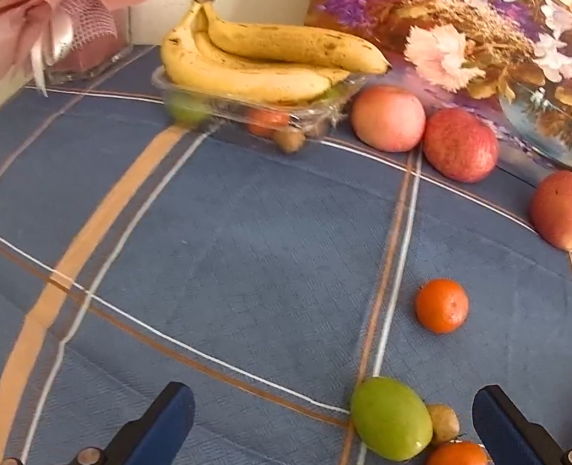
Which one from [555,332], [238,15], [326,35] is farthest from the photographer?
[238,15]

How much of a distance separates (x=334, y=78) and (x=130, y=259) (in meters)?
0.23

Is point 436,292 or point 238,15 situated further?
point 238,15

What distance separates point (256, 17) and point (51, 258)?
36.6 cm

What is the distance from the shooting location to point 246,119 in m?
0.28

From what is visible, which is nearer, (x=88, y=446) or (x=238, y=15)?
(x=88, y=446)

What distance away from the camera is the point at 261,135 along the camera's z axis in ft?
0.95

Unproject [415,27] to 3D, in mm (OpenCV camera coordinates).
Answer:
(119, -214, 274)

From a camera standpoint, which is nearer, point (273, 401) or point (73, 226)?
point (273, 401)

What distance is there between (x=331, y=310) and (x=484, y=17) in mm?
313

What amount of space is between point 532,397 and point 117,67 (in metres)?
0.60

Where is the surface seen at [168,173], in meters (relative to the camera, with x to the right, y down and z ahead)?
(-0.098, -0.052, 0.268)

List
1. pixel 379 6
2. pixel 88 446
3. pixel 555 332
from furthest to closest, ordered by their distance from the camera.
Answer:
pixel 379 6 > pixel 555 332 > pixel 88 446

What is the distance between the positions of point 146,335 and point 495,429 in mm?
187

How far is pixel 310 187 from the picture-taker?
0.27 meters

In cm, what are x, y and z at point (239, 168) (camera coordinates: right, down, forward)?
(-3.9, -5.4, 27.4)

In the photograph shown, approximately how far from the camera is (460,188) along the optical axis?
0.946ft

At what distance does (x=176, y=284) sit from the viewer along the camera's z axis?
0.21m

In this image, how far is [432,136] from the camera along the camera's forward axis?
284 mm

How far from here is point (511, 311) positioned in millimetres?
208

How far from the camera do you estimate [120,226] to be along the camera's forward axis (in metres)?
0.23

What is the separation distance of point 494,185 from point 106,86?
1.580 ft

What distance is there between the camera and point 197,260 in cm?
21.9
